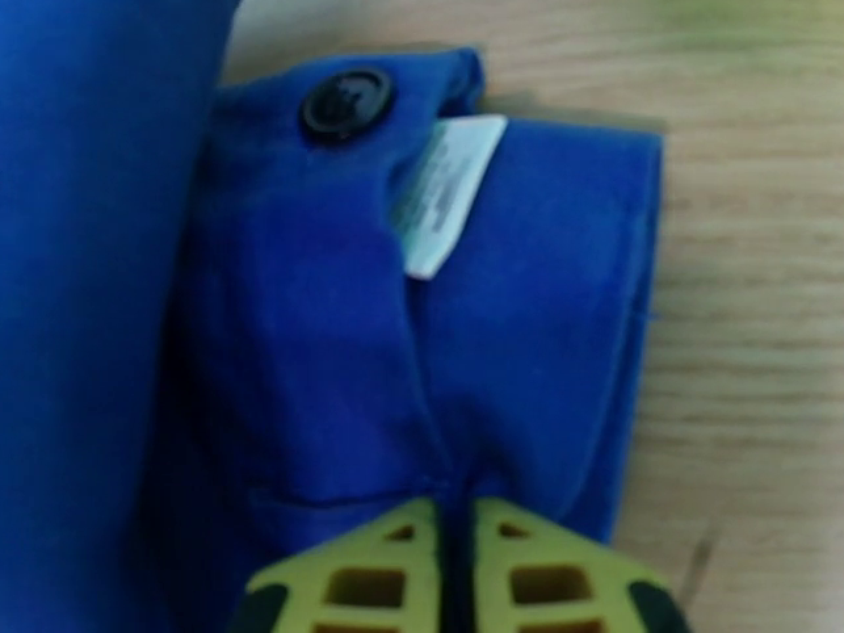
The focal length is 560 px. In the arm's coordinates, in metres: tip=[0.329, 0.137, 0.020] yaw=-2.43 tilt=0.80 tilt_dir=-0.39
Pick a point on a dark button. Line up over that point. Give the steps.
Dark button: at (347, 104)
Spot straight below the gripper: (494, 508)
Offset right in the picture ≈ -0.022 m
Offset up in the picture ≈ 0.081 m
Picture right, in the arm's axes = (cos(yaw), sin(yaw)) = (cos(-2.43), sin(-2.43)) = (-0.757, -0.653)
Picture up, in the arm's axes = (-sin(yaw), cos(yaw)) = (0.653, -0.757)
Move = offset right · picture right + offset up · picture up = -0.022 · (-0.757, -0.653) + 0.081 · (0.653, -0.757) = (0.070, -0.047) m
New position = tip + move = (0.329, 0.137) + (0.070, -0.047) = (0.399, 0.090) m
Length of the move = √(0.070² + (-0.047)²) = 0.084 m
Lined up before moving (within 0.02 m)? 0.084 ≥ 0.02, so no
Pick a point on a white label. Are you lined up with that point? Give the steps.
White label: at (444, 189)
Spot straight below the gripper: (494, 508)
Offset right in the picture ≈ -0.004 m
Offset up in the picture ≈ 0.061 m
Picture right, in the arm's axes = (cos(yaw), sin(yaw)) = (cos(-2.43), sin(-2.43)) = (-0.757, -0.653)
Picture up, in the arm's axes = (-sin(yaw), cos(yaw)) = (0.653, -0.757)
Move = offset right · picture right + offset up · picture up = -0.004 · (-0.757, -0.653) + 0.061 · (0.653, -0.757) = (0.043, -0.044) m
New position = tip + move = (0.329, 0.137) + (0.043, -0.044) = (0.372, 0.093) m
Length of the move = √(0.043² + (-0.044)²) = 0.062 m
Lined up (within 0.02 m)? 0.062 ≥ 0.02, so no
